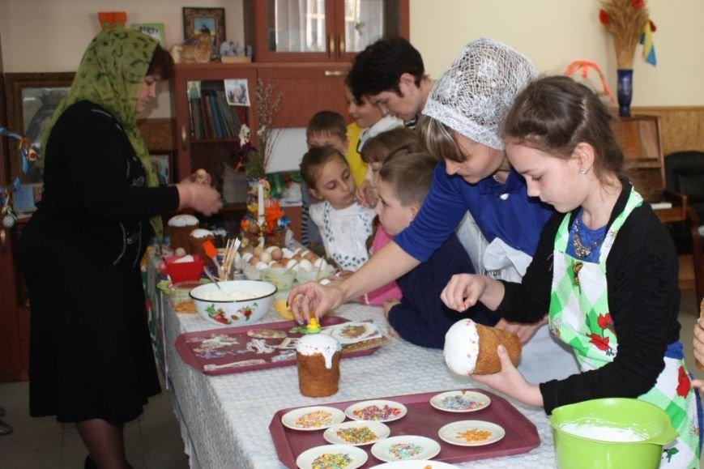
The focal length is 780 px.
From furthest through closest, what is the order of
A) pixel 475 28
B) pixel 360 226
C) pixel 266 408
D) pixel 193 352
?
pixel 475 28 > pixel 360 226 > pixel 193 352 > pixel 266 408

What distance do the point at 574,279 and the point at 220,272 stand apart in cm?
144

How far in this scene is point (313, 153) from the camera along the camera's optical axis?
10.3 ft

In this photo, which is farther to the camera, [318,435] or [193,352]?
[193,352]

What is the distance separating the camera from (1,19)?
4512mm

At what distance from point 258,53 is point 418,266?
9.71ft

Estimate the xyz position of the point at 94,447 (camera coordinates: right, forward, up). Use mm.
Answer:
(-831, 2523, -687)

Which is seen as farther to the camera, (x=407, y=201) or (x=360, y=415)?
(x=407, y=201)

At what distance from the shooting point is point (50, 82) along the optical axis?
4527 millimetres

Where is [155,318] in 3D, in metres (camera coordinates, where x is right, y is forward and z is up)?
(-0.77, 3.09, -0.33)

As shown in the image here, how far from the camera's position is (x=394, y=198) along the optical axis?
7.00ft

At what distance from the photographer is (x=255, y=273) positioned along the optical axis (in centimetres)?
264

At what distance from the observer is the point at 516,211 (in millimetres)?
1728

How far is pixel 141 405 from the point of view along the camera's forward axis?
8.45 feet

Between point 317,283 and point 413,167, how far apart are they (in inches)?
16.8

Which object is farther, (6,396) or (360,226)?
(6,396)

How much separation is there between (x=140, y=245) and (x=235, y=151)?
4.73 feet

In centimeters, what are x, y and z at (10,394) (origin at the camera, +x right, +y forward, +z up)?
(-175, 402, -82)

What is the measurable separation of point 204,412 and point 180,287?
2.45 feet

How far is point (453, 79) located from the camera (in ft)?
5.40

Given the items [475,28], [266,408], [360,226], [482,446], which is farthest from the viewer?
[475,28]

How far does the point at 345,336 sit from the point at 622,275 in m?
0.84

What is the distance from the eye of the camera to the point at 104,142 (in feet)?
7.82
